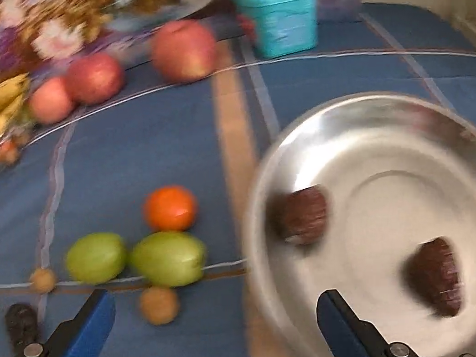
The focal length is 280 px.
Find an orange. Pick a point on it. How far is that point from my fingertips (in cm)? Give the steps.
Where the fingertips would meet: at (216, 293), depth ≈ 12.9 cm
Orange: at (170, 208), depth ≈ 19.4 cm
Ahead = object depth - fingertip depth = 19.4 - 12.9 = 6.5 cm
Right of the fingertips ≈ -3.2 cm
Down from the fingertips ≈ -4.2 cm
Straight-line distance = sqrt(ahead^2 + right^2 + down^2) = sqrt(6.5^2 + (-3.2)^2 + (-4.2)^2) = 8.4 cm
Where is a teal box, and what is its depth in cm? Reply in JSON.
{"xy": [281, 18], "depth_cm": 23.6}
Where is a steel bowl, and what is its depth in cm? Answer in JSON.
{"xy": [389, 122], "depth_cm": 19.1}
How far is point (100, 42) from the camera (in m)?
0.316
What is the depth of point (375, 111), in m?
0.190
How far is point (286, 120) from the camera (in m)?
0.226
